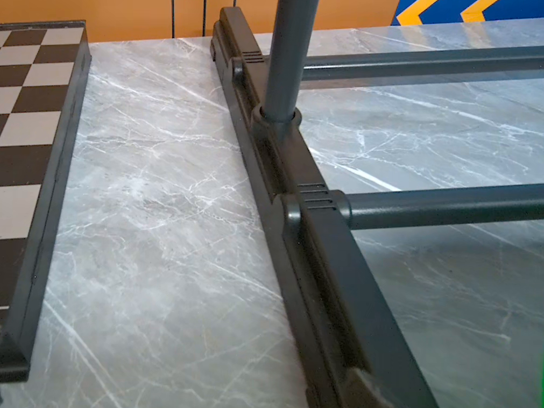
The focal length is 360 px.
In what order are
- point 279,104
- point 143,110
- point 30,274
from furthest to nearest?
point 143,110 → point 279,104 → point 30,274

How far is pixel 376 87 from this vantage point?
37.4 cm

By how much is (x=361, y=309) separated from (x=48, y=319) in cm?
14.9

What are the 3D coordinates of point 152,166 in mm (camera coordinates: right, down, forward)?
(-89, -26, 254)

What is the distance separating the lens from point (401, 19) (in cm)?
50.7

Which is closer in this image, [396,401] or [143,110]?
[396,401]

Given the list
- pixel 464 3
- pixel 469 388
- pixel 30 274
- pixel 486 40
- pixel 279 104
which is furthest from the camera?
pixel 464 3

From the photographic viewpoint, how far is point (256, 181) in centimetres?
24.2

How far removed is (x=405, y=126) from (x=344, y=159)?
0.074 m

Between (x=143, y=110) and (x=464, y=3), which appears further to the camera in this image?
(x=464, y=3)

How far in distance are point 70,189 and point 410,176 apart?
24.2 centimetres

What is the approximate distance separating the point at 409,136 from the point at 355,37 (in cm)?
18.0

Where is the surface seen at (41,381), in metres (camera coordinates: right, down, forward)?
(-0.106, 0.078, 0.150)

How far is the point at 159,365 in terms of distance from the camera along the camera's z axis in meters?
0.168

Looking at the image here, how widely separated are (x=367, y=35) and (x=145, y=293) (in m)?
0.395

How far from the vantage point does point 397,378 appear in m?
0.146

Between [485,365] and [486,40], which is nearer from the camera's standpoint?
[485,365]

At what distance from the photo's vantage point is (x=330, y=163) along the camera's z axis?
28.9cm

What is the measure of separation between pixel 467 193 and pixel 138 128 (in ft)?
0.739

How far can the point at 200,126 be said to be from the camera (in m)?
0.296

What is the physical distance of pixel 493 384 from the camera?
7.91 inches

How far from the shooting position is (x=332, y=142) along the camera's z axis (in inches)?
12.08

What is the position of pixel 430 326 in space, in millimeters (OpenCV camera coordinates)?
(76, 58, 214)
